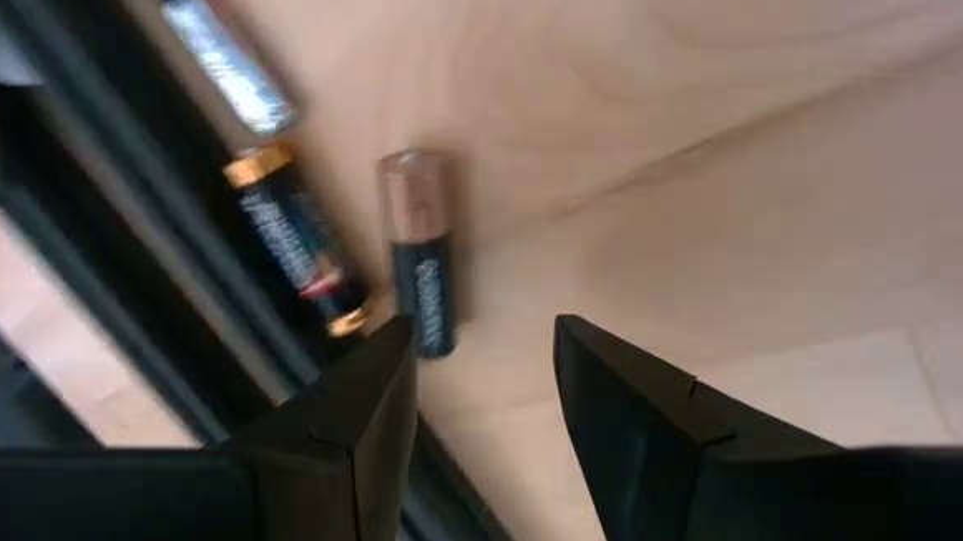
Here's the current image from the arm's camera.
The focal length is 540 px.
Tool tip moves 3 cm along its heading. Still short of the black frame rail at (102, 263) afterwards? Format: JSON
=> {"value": true}
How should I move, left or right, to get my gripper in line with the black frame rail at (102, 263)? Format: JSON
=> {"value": "left"}
